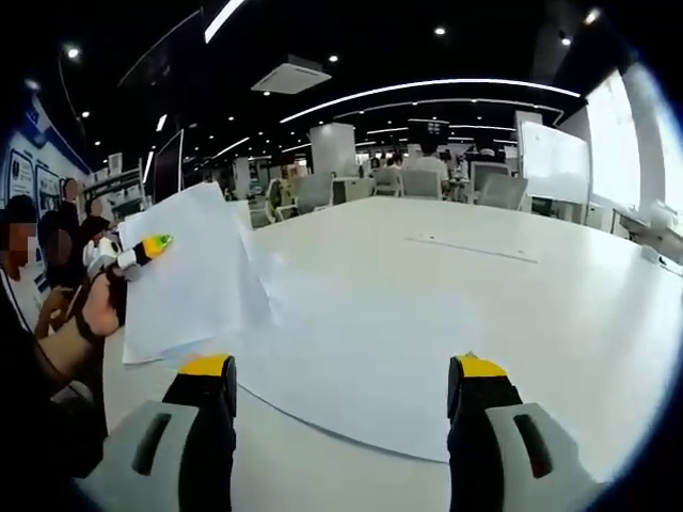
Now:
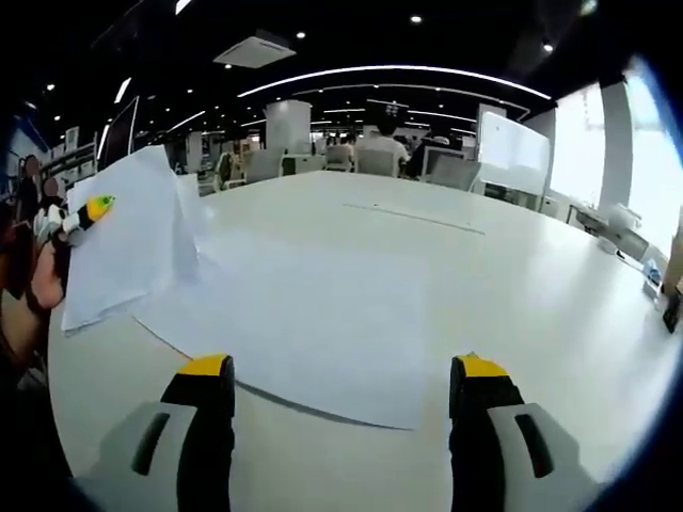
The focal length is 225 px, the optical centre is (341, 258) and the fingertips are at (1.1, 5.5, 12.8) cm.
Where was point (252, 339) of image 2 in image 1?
[321, 383]
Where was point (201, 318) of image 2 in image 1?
[272, 363]
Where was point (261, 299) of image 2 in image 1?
[330, 344]
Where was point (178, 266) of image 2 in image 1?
[247, 310]
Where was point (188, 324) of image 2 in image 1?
[260, 370]
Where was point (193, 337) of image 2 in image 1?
[266, 382]
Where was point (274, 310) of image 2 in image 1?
[342, 355]
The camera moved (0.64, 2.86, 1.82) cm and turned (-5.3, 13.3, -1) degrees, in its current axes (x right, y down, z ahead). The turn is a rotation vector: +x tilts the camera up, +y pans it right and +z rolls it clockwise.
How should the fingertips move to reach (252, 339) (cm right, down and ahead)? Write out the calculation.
Match in image 1: (321, 383)
Lens distortion: too large to triangulate
Depth by eye: about 14.5 cm
Right of the camera: about -6.4 cm
Down from the camera: about 5.8 cm
Offset = (right, down, depth) - fingertips = (-6.4, 5.8, 14.5) - (1.1, 5.5, 12.8) = (-7.5, 0.3, 1.7) cm
If I closed now, would that point be between the fingertips? no
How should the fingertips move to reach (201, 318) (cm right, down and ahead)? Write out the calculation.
Match in image 1: (272, 363)
Lens distortion: too large to triangulate
Depth by eye: about 15.5 cm
Right of the camera: about -11.7 cm
Down from the camera: about 5.0 cm
Offset = (right, down, depth) - fingertips = (-11.7, 5.0, 15.5) - (1.1, 5.5, 12.8) = (-12.8, -0.5, 2.7) cm
If I closed now, would that point be between the fingertips? no
